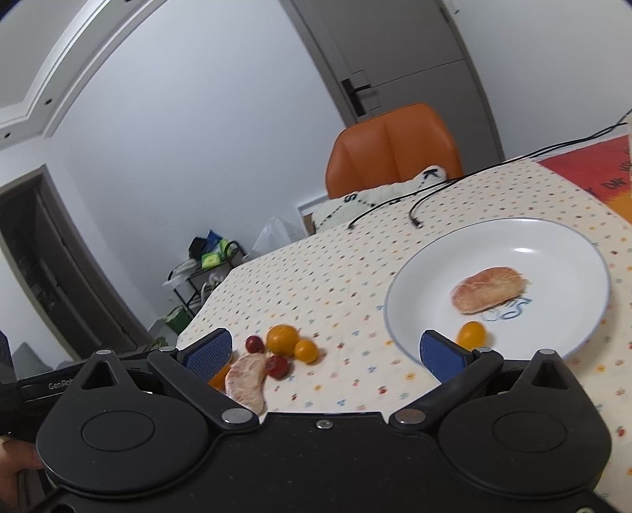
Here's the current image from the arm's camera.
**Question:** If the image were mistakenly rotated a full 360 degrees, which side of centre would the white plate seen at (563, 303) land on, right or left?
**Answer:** right

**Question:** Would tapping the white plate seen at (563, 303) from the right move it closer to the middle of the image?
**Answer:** yes

